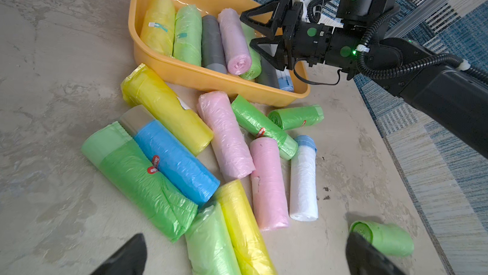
Give the two-axis move, ignoring depth, that centers the gripper on the grey roll near (213, 42). -> Left 60 mm, up 46 mm.
how far ahead of the gripper tips is the grey roll near (213, 42) along its axis -> 328 mm.
